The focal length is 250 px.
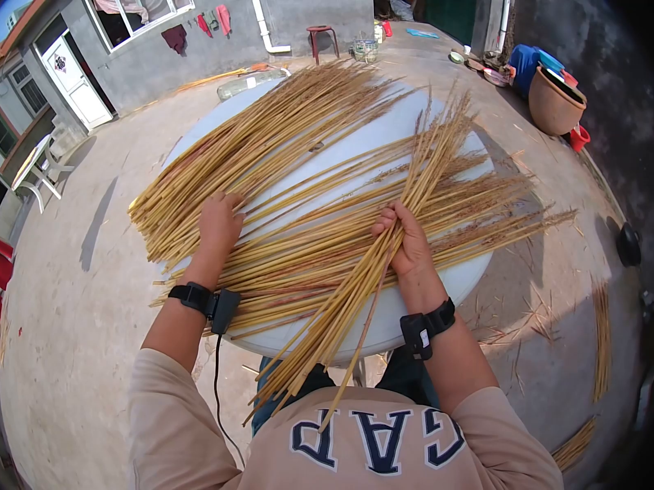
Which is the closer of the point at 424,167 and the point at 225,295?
the point at 225,295

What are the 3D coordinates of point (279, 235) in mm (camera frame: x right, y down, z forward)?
(-85, -17, 441)

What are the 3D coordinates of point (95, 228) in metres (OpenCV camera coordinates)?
(-1.806, -0.122, 1.343)

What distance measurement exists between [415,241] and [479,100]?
242.9cm

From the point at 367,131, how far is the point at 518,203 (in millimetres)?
408

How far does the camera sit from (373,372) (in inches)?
37.81

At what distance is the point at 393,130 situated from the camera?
591 mm

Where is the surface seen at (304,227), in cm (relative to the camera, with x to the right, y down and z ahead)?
(-4.1, -3.1, 44.6)

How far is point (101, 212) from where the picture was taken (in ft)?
4.623

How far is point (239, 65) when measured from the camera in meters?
2.311

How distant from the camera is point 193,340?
0.296m

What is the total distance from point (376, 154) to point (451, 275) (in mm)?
306

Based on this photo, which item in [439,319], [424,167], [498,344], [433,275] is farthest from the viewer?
[498,344]

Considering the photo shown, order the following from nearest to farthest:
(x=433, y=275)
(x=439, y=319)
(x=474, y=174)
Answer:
(x=439, y=319)
(x=433, y=275)
(x=474, y=174)

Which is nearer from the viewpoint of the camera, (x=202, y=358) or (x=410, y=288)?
(x=410, y=288)

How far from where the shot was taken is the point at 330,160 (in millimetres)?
546

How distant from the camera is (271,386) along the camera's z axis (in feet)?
1.080

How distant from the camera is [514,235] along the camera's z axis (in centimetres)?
42.1

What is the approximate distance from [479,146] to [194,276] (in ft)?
2.256

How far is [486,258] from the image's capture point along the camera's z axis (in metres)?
0.408

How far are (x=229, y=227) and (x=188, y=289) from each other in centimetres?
12.0

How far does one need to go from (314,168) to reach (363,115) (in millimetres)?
220
